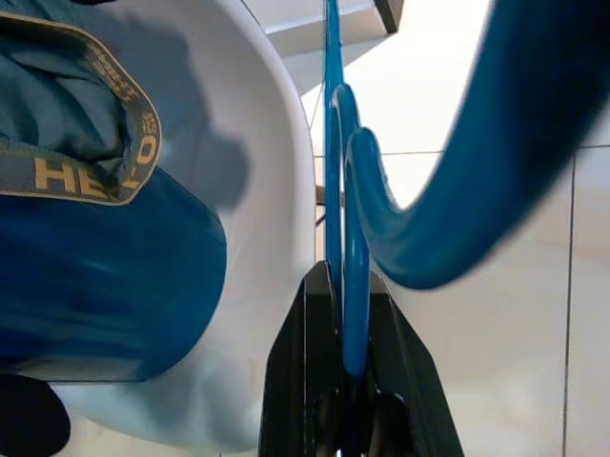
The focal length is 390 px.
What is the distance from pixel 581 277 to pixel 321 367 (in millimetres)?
675

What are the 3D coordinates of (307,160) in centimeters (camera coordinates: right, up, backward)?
(0.1, 5.2, -35.1)

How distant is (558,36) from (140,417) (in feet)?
1.579

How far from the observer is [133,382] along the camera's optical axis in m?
0.411

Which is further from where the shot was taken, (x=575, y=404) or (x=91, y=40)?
(x=575, y=404)

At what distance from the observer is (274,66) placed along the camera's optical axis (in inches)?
13.93

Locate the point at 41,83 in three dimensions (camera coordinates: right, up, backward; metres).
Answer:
(-0.136, 0.069, -0.201)

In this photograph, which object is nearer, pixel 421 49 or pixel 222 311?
pixel 222 311

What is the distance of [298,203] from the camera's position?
344mm

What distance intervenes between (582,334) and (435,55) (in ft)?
2.006

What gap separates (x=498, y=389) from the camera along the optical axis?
595 millimetres

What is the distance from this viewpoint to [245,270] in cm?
39.3

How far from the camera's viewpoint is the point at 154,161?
242 mm

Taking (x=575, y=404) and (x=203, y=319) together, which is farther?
(x=575, y=404)

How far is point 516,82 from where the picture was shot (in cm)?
6.8

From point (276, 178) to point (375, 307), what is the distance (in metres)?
0.314

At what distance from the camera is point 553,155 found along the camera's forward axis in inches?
2.73
